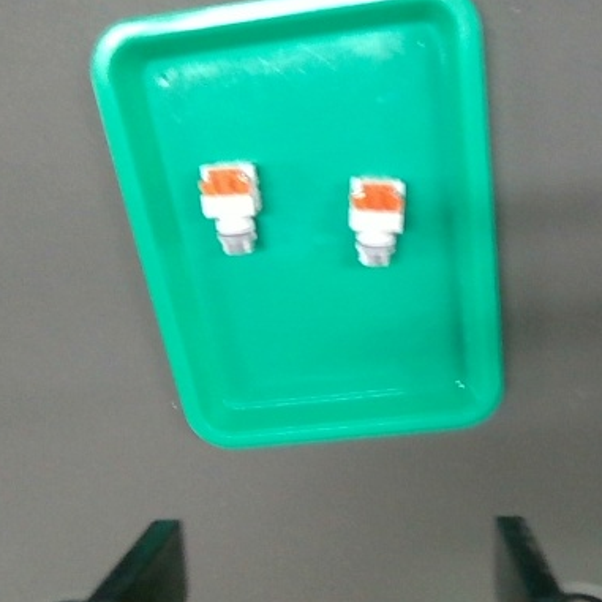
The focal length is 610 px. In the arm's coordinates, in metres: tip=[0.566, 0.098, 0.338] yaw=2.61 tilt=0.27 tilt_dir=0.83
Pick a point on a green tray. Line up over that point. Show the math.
Green tray: pixel (296, 343)
Going straight down, the gripper lands at: (389, 262)
Gap right in the image ≈ -0.080 m
Gap up in the image ≈ -0.070 m
Image right, in the arm's axes = (cos(yaw), sin(yaw)) = (cos(2.61), sin(2.61)) = (-0.862, 0.507)
Image up, in the arm's axes = (-sin(yaw), cos(yaw)) = (-0.507, -0.862)
Move = gap right × image right + gap up × image up = -0.080 × (-0.862, 0.507) + (-0.070) × (-0.507, -0.862) = (0.104, 0.020) m
Goal = tip + move = (0.566, 0.098) + (0.104, 0.020) = (0.670, 0.118) m
Distance to move = √(0.104² + 0.020²) = 0.106 m
Lined up before moving (within 0.02 m)? 0.106 ≥ 0.02, so no
